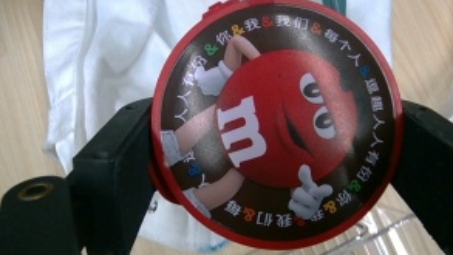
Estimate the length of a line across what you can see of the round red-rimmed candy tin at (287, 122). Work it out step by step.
Physical span ~ 6.4 cm
Opposite edges: (152, 122), (401, 122)
Span in pixels = 401 - 152 = 249 px
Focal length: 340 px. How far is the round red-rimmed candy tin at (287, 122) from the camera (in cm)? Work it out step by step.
Depth = focal length * physical span / span in pixels = 340 * 6.4 / 249 = 8.7 cm
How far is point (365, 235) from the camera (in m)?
0.29
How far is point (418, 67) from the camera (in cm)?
31.7
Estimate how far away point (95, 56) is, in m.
0.22
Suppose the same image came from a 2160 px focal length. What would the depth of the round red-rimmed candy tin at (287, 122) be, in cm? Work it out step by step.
Depth = focal length * physical span / span in pixels = 2160 * 6.4 / 249 = 55.5 cm
